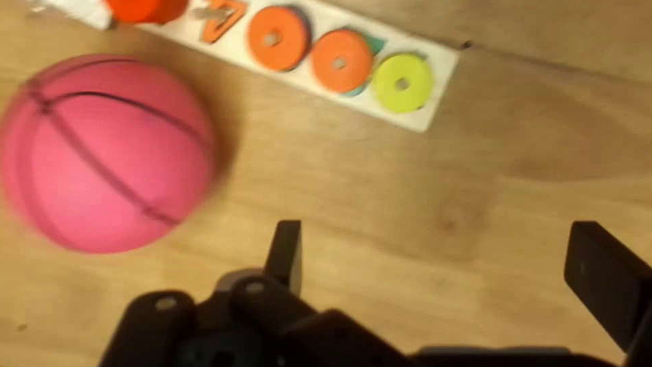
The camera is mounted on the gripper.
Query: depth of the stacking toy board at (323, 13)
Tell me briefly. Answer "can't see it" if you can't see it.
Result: Roughly 30.8 centimetres from the viewpoint.
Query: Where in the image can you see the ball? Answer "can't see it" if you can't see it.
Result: (106, 155)
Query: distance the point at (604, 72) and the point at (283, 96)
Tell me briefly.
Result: It comes to 20.6 centimetres.
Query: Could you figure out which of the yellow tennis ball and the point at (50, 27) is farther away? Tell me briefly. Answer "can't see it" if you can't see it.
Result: can't see it
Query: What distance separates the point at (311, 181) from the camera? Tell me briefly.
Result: The camera is 35.9 centimetres from the point at (311, 181).
